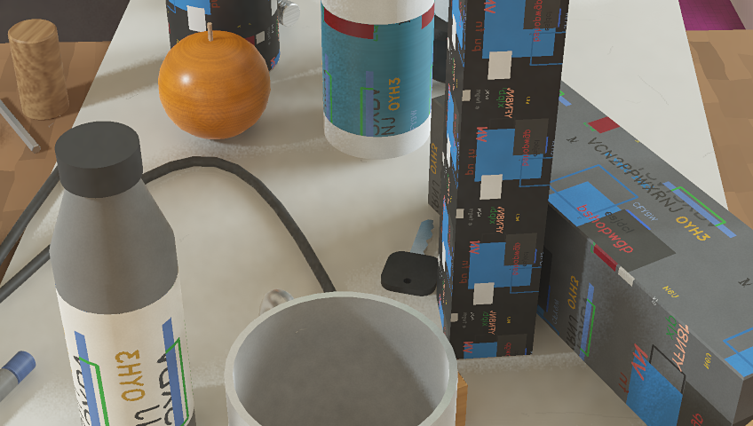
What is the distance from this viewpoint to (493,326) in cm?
58.6

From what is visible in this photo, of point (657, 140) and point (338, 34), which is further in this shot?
point (657, 140)

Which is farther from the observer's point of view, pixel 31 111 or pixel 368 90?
pixel 31 111

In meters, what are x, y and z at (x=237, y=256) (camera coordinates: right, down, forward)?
(-0.070, 0.022, 0.655)

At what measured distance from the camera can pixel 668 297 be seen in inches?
20.88

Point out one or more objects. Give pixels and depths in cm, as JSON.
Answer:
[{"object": "bottle", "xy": [118, 285], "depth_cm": 47.9}, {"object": "mug", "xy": [340, 364], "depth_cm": 51.5}]

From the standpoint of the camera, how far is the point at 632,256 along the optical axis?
0.551 m

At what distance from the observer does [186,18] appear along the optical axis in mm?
754

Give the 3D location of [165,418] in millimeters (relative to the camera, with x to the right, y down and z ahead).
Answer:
(-85, 83, 528)

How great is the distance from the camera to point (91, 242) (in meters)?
0.473

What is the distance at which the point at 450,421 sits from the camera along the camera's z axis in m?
0.459

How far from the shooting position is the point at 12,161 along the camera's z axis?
0.724m

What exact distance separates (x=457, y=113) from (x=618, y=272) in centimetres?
9.8

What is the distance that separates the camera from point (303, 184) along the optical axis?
2.311 ft

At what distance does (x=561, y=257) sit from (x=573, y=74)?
9.32 inches

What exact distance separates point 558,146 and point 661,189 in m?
0.055

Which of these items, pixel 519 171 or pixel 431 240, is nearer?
pixel 519 171

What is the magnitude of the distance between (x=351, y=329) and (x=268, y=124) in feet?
0.882
